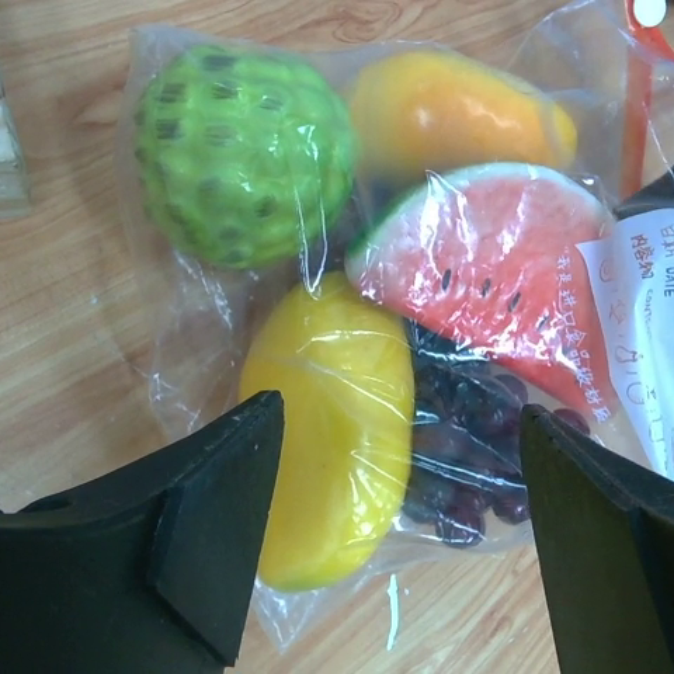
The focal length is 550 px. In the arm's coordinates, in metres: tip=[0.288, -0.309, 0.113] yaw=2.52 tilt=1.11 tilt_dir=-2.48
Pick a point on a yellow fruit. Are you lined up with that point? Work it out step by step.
Yellow fruit: at (329, 350)
Where the gripper would land if it went straight down: (339, 412)
Error right in the image ≈ -0.006 m
Error up in the image ≈ 0.020 m
Image right, in the arm's axes = (cos(yaw), sin(yaw)) = (cos(2.52), sin(2.52)) = (-0.813, 0.582)
Image up, in the arm's axes = (-sin(yaw), cos(yaw)) = (-0.582, -0.813)
Move = error right × image right + error up × image up = -0.006 × (-0.813, 0.582) + 0.020 × (-0.582, -0.813) = (-0.007, -0.020) m
Target = tip + move = (0.288, -0.309) + (-0.007, -0.020) = (0.281, -0.329) m
Length of the move = √((-0.007)² + (-0.020)²) = 0.021 m
Lined up (within 0.02 m)? 0.021 ≥ 0.02, so no
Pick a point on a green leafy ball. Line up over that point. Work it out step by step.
Green leafy ball: at (245, 141)
Where the gripper would land if it went straight down: (339, 412)
Error right in the image ≈ -0.040 m
Error up in the image ≈ 0.082 m
Image right, in the arm's axes = (cos(yaw), sin(yaw)) = (cos(2.52), sin(2.52)) = (-0.813, 0.582)
Image up, in the arm's axes = (-sin(yaw), cos(yaw)) = (-0.582, -0.813)
Move = error right × image right + error up × image up = -0.040 × (-0.813, 0.582) + 0.082 × (-0.582, -0.813) = (-0.015, -0.090) m
Target = tip + move = (0.288, -0.309) + (-0.015, -0.090) = (0.273, -0.399) m
Length of the move = √((-0.015)² + (-0.090)²) = 0.091 m
Already lined up (within 0.02 m)? 0.091 ≥ 0.02, so no
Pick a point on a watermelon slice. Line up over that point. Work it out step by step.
Watermelon slice: at (472, 259)
Where the gripper would land if it went straight down: (339, 412)
Error right in the image ≈ 0.036 m
Error up in the image ≈ 0.053 m
Image right, in the arm's axes = (cos(yaw), sin(yaw)) = (cos(2.52), sin(2.52)) = (-0.813, 0.582)
Image up, in the arm's axes = (-sin(yaw), cos(yaw)) = (-0.582, -0.813)
Move = error right × image right + error up × image up = 0.036 × (-0.813, 0.582) + 0.053 × (-0.582, -0.813) = (-0.060, -0.022) m
Target = tip + move = (0.288, -0.309) + (-0.060, -0.022) = (0.228, -0.331) m
Length of the move = √((-0.060)² + (-0.022)²) = 0.064 m
Already lined up (within 0.02 m)? 0.064 ≥ 0.02, so no
